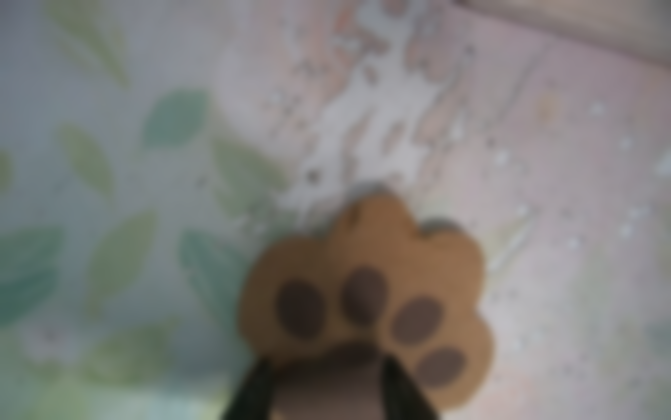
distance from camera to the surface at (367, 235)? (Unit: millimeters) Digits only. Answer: 93
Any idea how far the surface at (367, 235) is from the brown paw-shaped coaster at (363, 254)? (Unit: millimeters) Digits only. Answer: 7
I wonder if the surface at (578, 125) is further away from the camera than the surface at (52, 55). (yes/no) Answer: yes
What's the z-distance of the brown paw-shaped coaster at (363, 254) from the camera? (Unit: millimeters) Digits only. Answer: 94
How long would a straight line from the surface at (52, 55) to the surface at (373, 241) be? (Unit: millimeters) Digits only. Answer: 122
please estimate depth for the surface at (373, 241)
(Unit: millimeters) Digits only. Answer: 94
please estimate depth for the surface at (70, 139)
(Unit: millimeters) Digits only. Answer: 80
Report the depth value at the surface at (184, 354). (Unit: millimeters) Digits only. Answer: 97
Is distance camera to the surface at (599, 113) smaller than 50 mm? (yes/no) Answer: no
